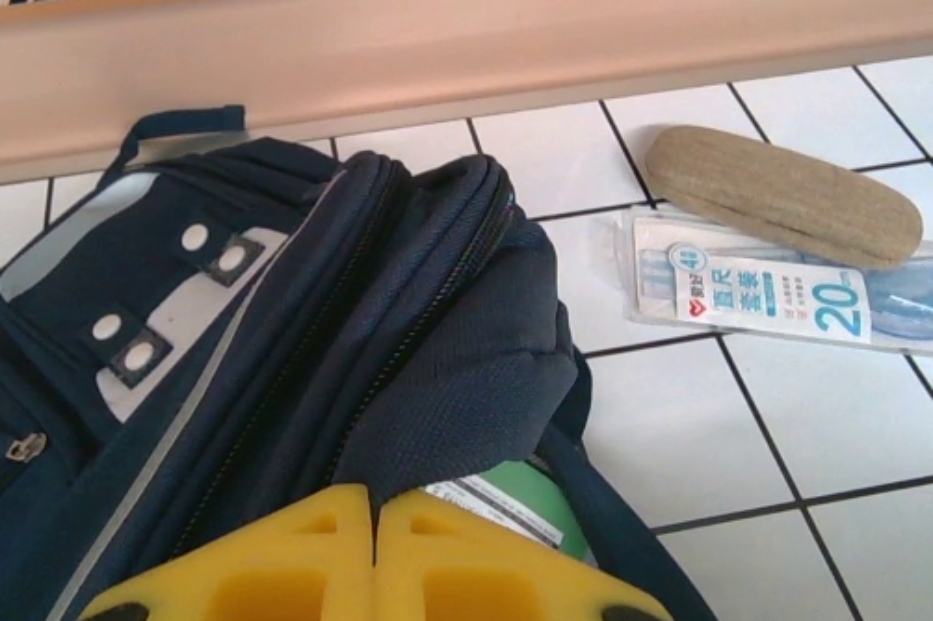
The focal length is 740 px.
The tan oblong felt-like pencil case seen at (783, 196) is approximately 2 inches in width.
